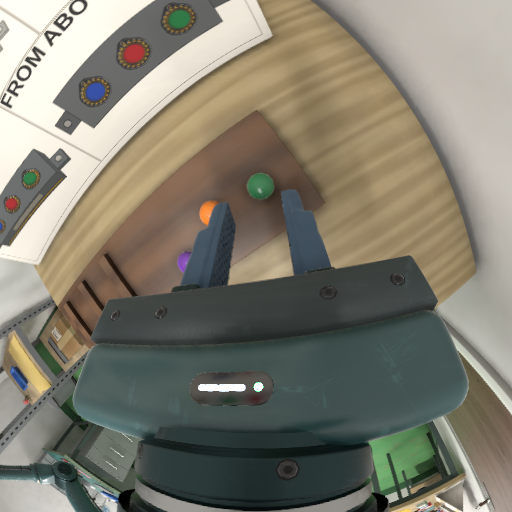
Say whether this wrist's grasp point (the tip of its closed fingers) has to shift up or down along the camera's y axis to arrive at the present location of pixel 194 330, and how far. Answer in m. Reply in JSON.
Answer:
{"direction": "down", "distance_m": 0.051}

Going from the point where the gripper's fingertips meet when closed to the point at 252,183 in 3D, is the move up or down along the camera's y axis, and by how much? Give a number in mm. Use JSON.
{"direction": "up", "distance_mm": 27}

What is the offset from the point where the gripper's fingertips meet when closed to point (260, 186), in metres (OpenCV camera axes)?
(0.003, -0.024, 0.027)

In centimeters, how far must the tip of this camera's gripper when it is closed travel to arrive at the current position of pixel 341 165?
9.4

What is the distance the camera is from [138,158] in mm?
196

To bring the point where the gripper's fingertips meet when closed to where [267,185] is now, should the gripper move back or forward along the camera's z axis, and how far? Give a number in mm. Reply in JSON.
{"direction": "forward", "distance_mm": 28}

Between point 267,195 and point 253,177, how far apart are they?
0.018 metres

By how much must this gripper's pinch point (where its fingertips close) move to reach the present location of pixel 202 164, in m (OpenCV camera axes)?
(-0.047, -0.048, 0.036)

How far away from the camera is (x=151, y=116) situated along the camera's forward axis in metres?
0.178

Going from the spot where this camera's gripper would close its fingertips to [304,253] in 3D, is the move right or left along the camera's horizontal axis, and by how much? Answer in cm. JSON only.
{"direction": "right", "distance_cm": 1.8}

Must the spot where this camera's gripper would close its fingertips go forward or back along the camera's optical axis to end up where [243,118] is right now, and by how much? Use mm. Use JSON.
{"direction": "forward", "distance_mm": 23}

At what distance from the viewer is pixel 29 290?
0.643m

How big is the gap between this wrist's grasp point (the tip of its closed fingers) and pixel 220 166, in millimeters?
65

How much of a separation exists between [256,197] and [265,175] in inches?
0.76

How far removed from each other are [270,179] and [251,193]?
0.062ft

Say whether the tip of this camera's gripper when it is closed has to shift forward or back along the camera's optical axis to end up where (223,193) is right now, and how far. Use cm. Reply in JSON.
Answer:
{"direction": "forward", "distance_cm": 4.1}

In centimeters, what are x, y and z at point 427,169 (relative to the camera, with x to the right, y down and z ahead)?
(16.7, -8.4, 17.2)

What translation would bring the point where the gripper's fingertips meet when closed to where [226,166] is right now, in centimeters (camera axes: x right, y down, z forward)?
(-2.6, -4.5, 3.5)

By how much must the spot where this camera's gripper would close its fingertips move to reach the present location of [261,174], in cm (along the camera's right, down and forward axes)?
(0.3, -3.4, 2.8)

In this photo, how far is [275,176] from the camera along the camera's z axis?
0.601ft
